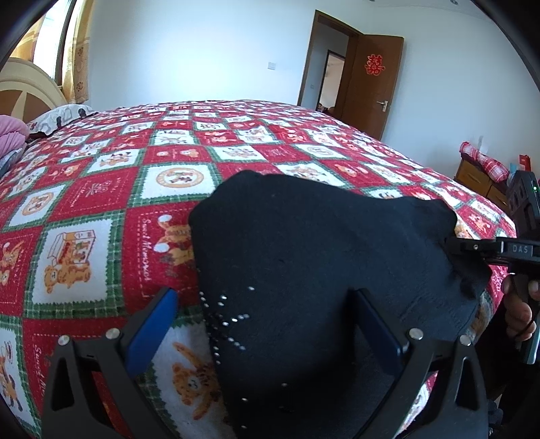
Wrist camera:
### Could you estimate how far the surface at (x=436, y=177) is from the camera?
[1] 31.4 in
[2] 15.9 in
[2] 15.9 in

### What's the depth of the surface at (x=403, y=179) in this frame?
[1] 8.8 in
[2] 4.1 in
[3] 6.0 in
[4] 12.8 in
[4] 12.8 in

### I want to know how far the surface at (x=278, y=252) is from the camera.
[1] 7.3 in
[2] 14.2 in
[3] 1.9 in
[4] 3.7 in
[4] 3.7 in

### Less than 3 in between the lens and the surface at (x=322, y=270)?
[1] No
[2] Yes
[1] No

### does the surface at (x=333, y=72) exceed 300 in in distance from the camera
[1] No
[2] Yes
[1] No

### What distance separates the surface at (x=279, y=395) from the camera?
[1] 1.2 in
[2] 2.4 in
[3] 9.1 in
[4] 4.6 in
[2] 2.4 in

